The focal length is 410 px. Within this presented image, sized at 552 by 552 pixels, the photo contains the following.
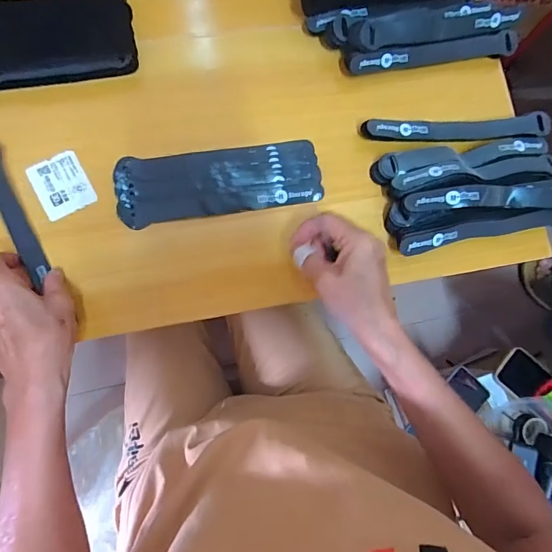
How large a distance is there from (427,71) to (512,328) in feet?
2.316

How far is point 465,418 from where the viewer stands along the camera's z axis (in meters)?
0.326

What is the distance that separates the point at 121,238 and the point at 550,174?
1.472ft

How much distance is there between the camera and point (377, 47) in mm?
427

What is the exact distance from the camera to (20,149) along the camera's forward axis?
0.402 metres

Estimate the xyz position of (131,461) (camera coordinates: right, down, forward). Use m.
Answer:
(-0.161, 0.207, 0.457)

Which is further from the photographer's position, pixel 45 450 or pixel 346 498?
pixel 45 450

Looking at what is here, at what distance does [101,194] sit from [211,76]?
172 mm

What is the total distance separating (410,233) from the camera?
0.402 metres

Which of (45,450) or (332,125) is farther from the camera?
(332,125)

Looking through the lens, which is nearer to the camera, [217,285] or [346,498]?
[346,498]

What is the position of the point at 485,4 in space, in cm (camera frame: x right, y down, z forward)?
(23.7, -30.7, 46.5)

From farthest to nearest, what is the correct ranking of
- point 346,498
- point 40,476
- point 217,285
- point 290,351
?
point 290,351 → point 217,285 → point 40,476 → point 346,498

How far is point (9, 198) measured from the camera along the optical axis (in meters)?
0.393

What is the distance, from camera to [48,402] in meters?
0.300

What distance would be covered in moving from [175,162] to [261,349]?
236 millimetres

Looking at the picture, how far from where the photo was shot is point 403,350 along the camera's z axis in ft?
1.048

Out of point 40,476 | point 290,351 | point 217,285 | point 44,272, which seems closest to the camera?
point 40,476

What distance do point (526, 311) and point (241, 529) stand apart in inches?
36.48

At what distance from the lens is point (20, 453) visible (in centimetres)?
29.1

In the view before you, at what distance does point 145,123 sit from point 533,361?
0.755 m

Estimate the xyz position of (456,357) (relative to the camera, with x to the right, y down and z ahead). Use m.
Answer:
(0.419, 0.188, 0.952)

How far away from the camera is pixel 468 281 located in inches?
37.18
